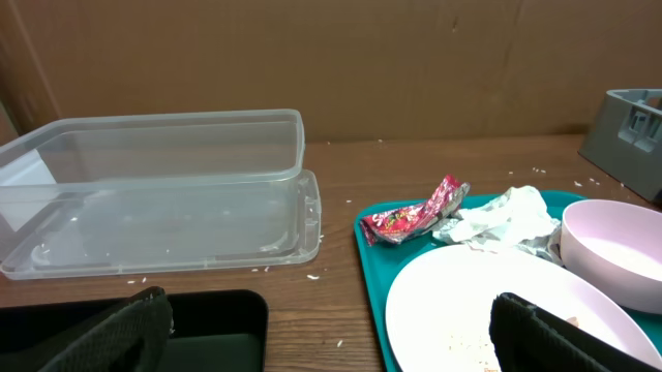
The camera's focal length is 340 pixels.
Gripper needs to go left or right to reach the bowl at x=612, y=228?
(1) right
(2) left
(1)
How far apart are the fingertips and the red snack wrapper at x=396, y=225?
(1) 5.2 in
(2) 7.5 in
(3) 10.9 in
(3)
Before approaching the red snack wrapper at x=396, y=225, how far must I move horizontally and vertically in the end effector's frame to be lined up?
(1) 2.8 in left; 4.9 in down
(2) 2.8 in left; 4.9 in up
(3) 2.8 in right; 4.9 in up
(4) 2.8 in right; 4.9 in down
(4)
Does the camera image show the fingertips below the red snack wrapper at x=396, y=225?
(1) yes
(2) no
(1)
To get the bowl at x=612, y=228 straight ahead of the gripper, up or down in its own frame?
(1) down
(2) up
(1)
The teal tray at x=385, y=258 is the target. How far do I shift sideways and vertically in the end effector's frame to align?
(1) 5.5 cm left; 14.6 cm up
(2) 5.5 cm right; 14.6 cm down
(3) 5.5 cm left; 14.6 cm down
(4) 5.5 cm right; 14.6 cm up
(2)
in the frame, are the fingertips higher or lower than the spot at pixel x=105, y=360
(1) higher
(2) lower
(1)
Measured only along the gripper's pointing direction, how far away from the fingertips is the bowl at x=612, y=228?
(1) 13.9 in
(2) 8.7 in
(2)
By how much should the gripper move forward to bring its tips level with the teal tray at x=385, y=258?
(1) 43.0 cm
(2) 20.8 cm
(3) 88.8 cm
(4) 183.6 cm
(2)
